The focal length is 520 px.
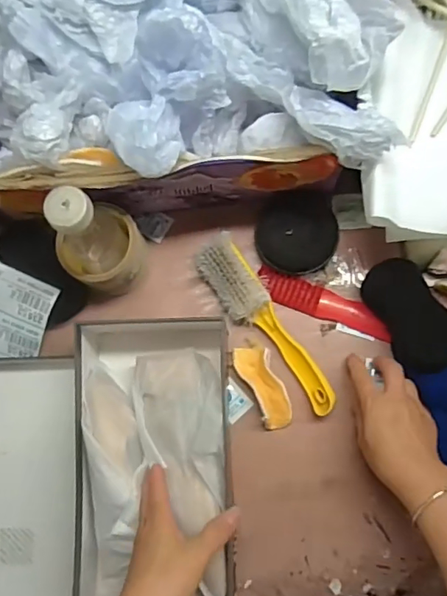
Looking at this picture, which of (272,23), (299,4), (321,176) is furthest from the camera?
(321,176)

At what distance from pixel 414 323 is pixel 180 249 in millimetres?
280

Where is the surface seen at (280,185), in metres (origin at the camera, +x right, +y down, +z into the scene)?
(0.061, -0.121, 0.571)

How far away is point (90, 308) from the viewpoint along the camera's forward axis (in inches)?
24.25

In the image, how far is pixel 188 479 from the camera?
1.615ft

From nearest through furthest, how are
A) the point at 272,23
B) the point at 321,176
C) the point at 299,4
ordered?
the point at 299,4
the point at 272,23
the point at 321,176

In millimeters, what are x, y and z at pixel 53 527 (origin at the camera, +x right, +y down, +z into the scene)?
(-194, 262, 569)

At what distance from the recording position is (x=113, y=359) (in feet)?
1.979

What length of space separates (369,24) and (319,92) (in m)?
0.065

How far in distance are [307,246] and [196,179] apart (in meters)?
0.144

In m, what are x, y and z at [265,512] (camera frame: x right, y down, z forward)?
(0.046, 0.238, 0.564)

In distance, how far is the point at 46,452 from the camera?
1.919 ft

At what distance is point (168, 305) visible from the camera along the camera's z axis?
0.628 m

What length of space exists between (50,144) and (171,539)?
368mm

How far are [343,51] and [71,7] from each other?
27.5 centimetres

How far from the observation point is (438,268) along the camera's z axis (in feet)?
1.930

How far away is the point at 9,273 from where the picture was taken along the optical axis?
0.591m

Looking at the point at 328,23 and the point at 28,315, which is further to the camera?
the point at 28,315

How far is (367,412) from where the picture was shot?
1.678 ft

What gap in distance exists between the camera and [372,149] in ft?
1.552

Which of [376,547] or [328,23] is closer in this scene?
[328,23]

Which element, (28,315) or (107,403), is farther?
(28,315)

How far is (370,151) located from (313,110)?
62mm
